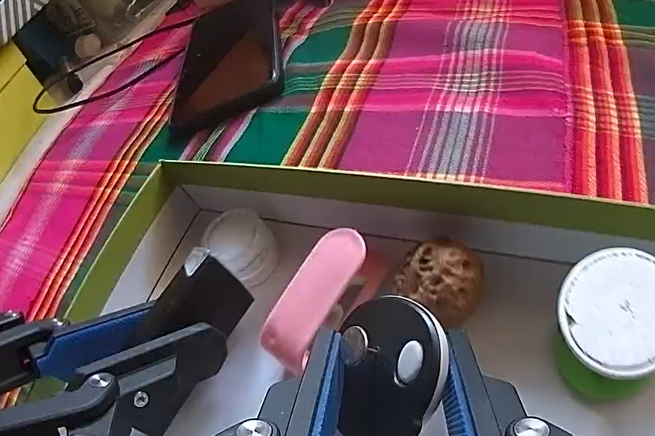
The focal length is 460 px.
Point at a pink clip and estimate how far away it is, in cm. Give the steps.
Location: (337, 256)
Opposite edges: (270, 354), (365, 245)
Apparent span = √((365 − 270)² + (354 − 245)²) = 145 px
True span ≈ 4.5 cm
Depth = focal length × true span ÷ apparent span = 460 × 4.5 ÷ 145 = 14.3 cm
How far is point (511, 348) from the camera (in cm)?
13.5
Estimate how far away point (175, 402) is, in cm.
13.7
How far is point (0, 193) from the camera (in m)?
0.314
